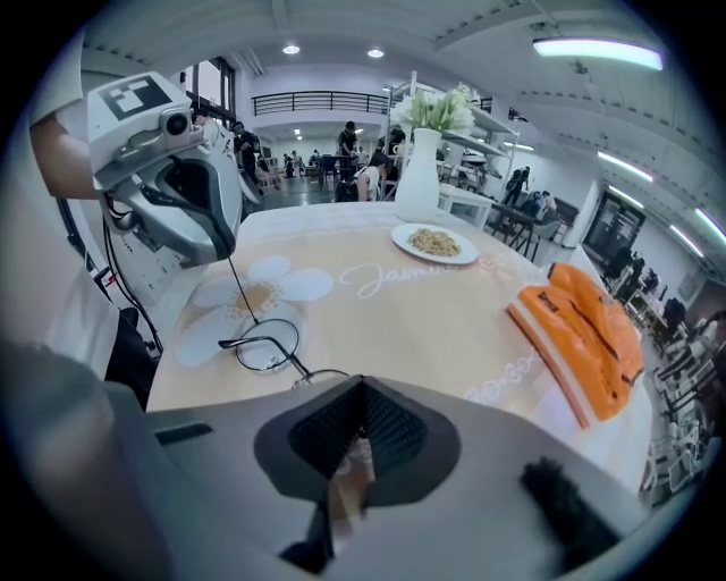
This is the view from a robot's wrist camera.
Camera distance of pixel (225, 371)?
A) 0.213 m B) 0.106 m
B
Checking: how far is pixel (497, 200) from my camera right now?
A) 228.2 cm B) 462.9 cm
A
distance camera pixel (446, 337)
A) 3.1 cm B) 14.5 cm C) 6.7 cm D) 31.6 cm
B
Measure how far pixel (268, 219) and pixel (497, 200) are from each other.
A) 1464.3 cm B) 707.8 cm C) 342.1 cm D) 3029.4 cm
C
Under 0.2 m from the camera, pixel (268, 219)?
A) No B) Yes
A
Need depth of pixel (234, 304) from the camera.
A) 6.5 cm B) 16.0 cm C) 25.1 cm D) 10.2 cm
B
